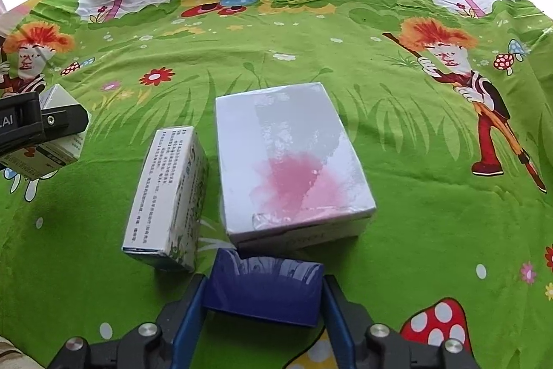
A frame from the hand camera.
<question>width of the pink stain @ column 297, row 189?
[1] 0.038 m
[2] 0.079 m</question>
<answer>[1] 0.038 m</answer>
